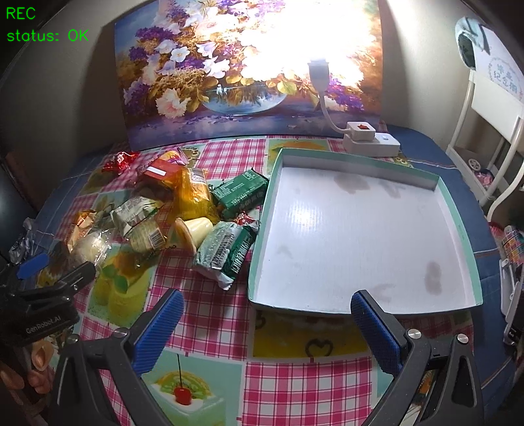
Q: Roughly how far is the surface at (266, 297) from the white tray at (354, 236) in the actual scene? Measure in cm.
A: 12.7
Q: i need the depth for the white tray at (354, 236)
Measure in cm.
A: 22.9
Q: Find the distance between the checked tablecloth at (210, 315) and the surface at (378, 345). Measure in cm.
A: 16.7
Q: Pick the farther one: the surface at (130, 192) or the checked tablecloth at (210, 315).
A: surface at (130, 192)
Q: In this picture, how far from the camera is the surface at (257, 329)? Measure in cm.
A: 18.0
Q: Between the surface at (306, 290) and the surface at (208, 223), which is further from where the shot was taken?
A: surface at (208, 223)
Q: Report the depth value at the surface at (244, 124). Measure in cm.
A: 36.9
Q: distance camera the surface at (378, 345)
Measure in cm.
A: 6.8
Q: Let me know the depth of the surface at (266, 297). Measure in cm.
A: 19.7
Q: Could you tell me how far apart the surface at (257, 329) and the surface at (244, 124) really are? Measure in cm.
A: 36.8
